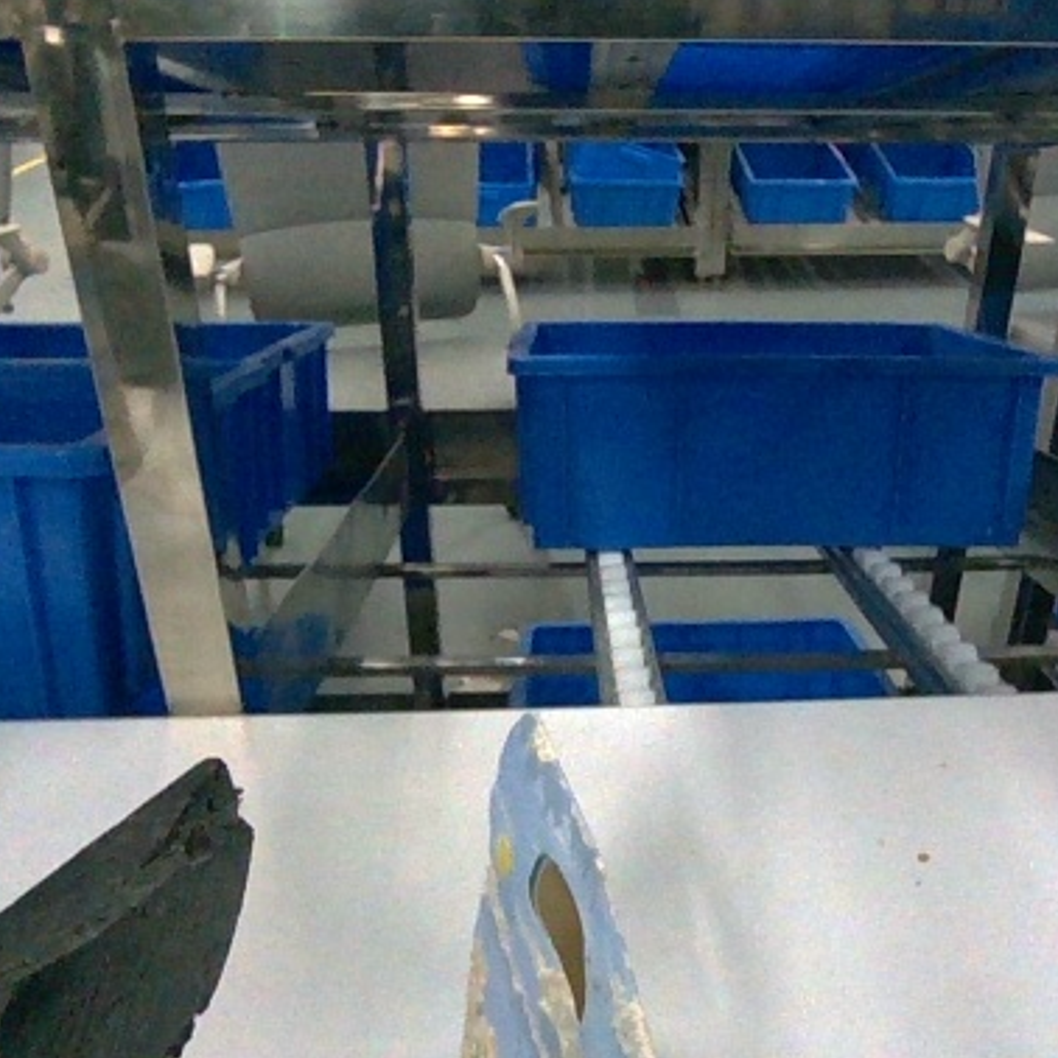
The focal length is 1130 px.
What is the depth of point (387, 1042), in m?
0.40
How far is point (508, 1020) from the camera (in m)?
0.32
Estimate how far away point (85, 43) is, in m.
0.42
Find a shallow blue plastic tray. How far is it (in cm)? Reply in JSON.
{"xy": [661, 432], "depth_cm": 94.3}
